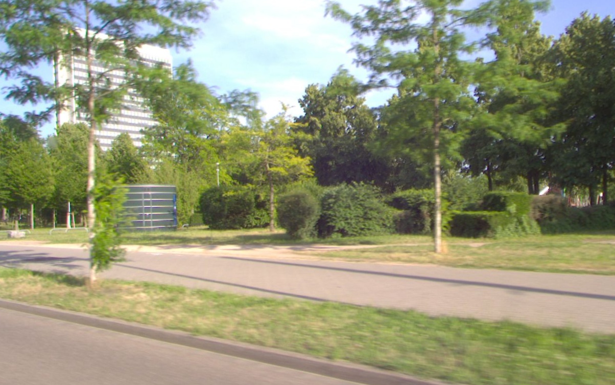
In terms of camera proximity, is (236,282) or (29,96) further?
(29,96)

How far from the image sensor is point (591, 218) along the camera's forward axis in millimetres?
20600

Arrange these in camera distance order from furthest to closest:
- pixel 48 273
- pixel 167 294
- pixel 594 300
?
1. pixel 48 273
2. pixel 167 294
3. pixel 594 300

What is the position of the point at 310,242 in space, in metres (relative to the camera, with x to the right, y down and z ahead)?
(0.17, 1.82, 18.96)

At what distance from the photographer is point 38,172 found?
4421 centimetres

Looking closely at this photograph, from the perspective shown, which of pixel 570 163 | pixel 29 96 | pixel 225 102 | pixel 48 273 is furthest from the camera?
pixel 570 163

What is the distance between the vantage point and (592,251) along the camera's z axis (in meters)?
12.3

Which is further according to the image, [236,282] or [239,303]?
[236,282]

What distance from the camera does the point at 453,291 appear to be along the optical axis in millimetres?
7696

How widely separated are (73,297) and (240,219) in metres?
22.5

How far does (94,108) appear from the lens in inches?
377

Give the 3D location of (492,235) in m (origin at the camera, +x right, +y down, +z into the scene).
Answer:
(6.85, 1.51, 17.86)

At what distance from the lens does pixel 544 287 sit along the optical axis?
25.0 ft

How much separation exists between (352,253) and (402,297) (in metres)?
6.85

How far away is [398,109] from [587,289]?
24.8 ft

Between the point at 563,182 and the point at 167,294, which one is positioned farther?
the point at 563,182

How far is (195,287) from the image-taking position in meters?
9.28

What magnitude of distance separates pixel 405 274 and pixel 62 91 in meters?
7.17

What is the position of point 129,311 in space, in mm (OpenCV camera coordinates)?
(-2539, 1657, 7473)

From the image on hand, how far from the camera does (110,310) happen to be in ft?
25.2

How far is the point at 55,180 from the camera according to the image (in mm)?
46435

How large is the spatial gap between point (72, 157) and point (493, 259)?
55281 millimetres

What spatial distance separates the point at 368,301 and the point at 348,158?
3876cm
